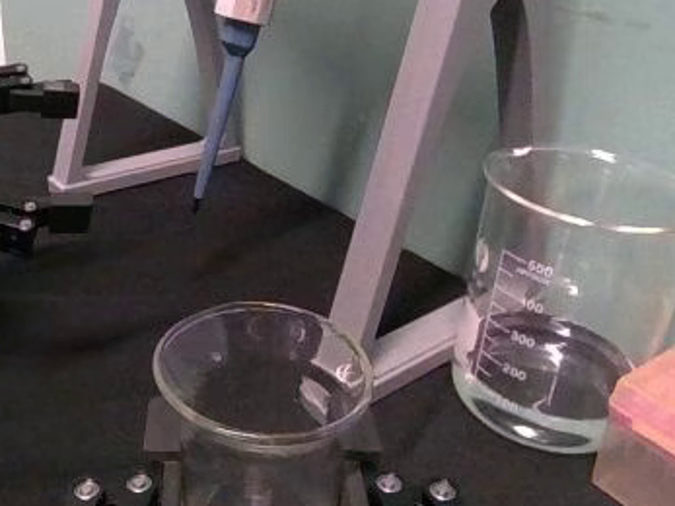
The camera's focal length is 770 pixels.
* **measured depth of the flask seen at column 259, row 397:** 16.9 centimeters
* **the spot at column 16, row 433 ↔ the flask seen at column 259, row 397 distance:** 21.3 centimeters
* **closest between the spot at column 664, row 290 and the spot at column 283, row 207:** The spot at column 664, row 290
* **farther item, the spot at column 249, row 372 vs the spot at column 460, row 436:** The spot at column 460, row 436
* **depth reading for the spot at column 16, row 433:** 33.4 centimeters
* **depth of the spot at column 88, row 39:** 50.7 centimeters
